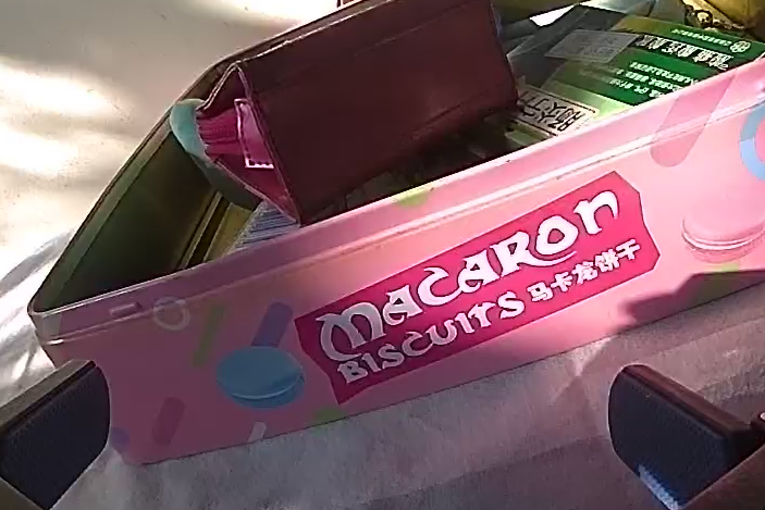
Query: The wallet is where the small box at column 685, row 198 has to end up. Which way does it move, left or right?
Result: left
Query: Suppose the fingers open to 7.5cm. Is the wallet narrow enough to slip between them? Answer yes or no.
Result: yes
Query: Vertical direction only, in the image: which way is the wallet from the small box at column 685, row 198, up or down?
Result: up
